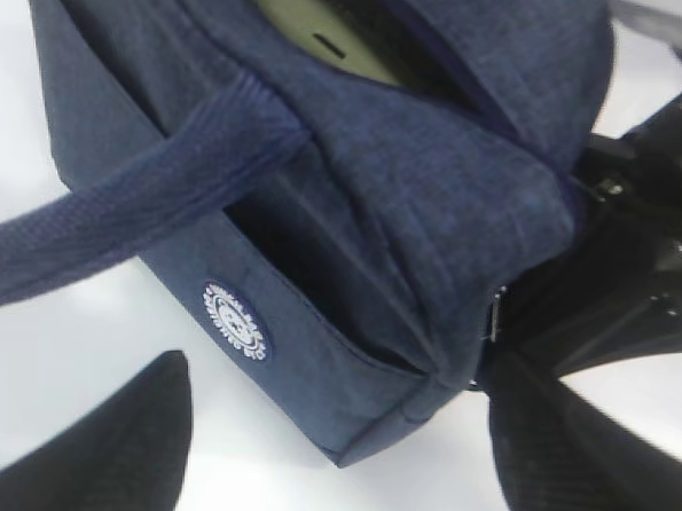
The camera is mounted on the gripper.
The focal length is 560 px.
**If you measured straight from the surface at (485,468) to the surface at (425,465) with a ruler, what would you get?**
approximately 2.5cm

**If you measured straight from the surface at (444,484) to the surface at (226,415) with a ruler, what would you get?**
approximately 9.3cm

**If you measured straight from the surface at (636,437) to the surface at (602,448) with a ruler, what would you get?**
approximately 0.9cm

**camera to the surface at (485,468) distance pls**
approximately 23.8cm

**Check whether the distance from the camera to the surface at (240,504) exceeds 40cm. (yes/no)**
no

**Work out whether the surface at (602,448) or the surface at (425,465) is the more distant one.**
the surface at (425,465)

**Tell me how far into the scene the surface at (636,437) sits, measured from the camera.**
approximately 8.6cm

